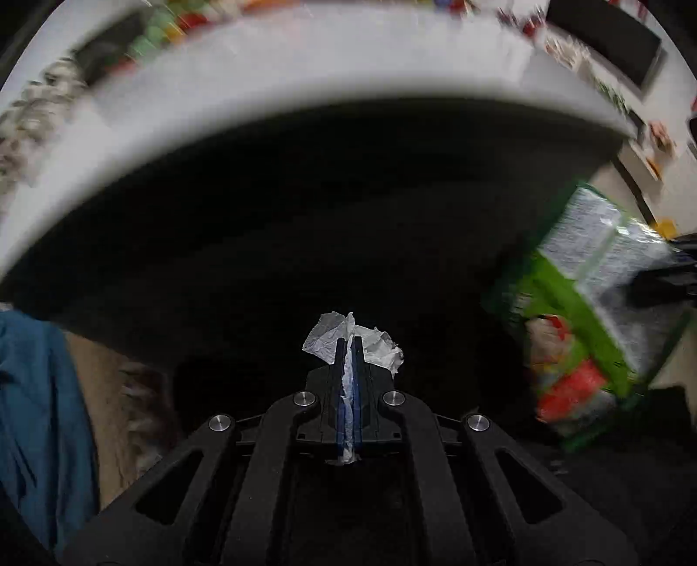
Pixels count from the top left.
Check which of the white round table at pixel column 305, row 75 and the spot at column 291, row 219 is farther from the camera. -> The spot at column 291, row 219 is further.
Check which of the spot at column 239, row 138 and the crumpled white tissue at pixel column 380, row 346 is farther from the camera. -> The crumpled white tissue at pixel column 380, row 346 is further.
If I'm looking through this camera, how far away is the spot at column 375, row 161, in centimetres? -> Its depth is about 12.1 cm.
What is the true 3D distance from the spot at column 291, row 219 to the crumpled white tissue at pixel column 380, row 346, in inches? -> I'd say 3.1 in.
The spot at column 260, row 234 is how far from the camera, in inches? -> It's roughly 5.5 in from the lens.
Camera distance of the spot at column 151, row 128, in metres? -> Its depth is about 0.075 m.
